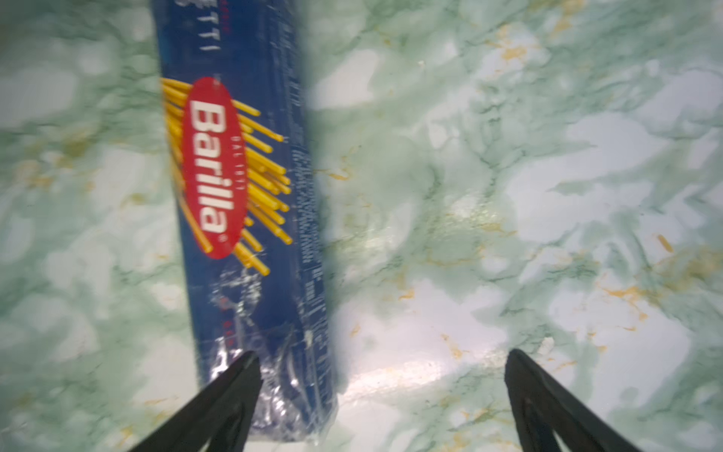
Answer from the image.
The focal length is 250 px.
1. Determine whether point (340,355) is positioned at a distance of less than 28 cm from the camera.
yes
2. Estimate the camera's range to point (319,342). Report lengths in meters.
about 0.135 m
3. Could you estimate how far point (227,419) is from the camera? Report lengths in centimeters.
about 7.8 cm
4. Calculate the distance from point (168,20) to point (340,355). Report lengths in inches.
about 7.8 in
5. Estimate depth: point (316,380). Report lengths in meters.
about 0.129 m
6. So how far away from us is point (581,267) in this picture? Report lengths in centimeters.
about 14.3 cm
